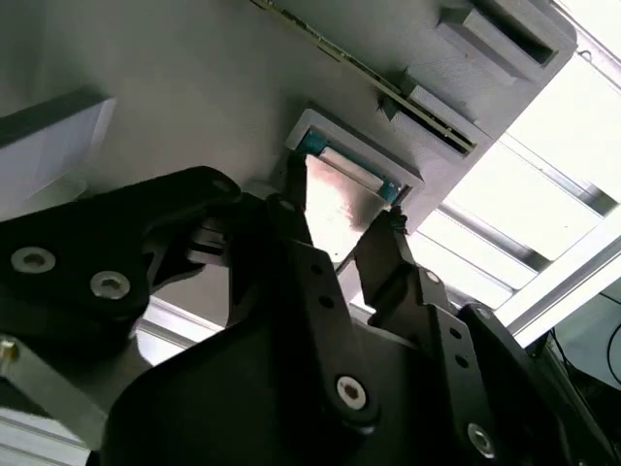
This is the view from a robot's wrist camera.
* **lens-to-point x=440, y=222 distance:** 18.8 centimeters
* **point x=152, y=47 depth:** 14.5 centimeters
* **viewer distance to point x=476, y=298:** 21.2 centimeters
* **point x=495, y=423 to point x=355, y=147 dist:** 10.7 centimeters
